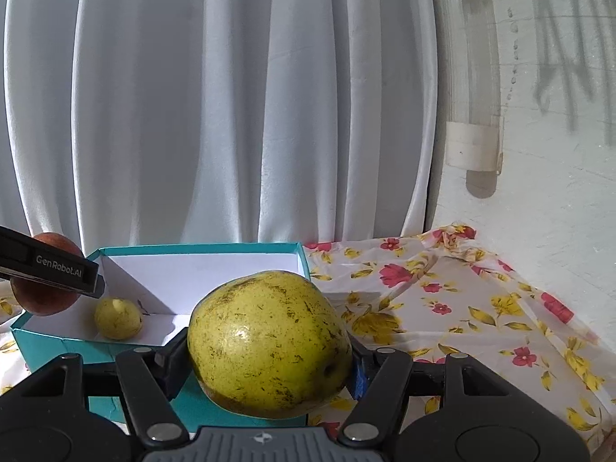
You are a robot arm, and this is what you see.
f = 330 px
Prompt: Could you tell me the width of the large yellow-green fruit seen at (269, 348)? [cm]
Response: Measured across, the large yellow-green fruit seen at (269, 348) comes to 5.0 centimeters.

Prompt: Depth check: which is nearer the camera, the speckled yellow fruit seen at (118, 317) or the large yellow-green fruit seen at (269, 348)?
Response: Between the speckled yellow fruit seen at (118, 317) and the large yellow-green fruit seen at (269, 348), the one that comes first in depth is the large yellow-green fruit.

